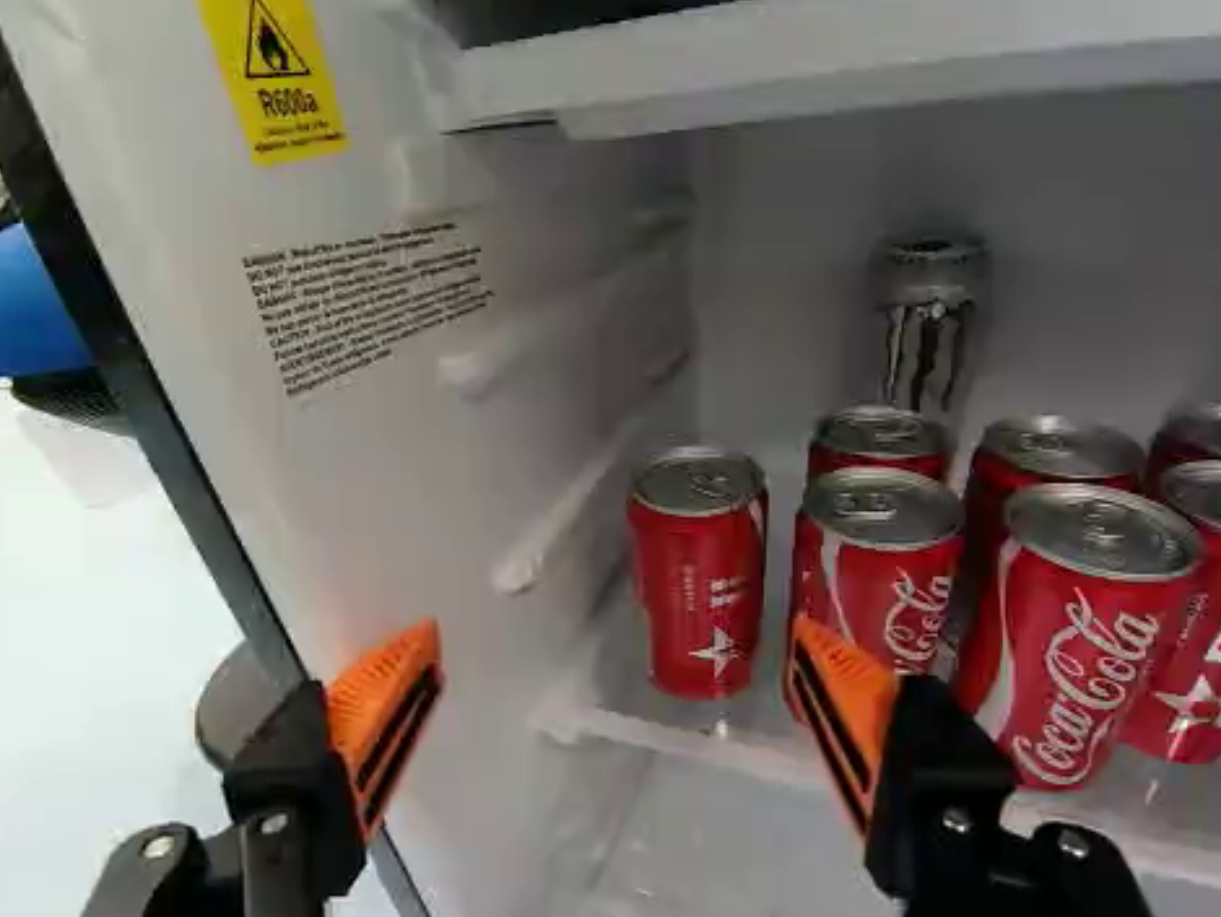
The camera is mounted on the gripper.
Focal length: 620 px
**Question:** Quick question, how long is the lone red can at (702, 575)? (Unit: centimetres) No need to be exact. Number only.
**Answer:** 11

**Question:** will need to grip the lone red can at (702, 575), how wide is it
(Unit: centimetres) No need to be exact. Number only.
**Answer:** 5

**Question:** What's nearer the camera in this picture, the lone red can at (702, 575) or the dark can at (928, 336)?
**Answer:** lone red can

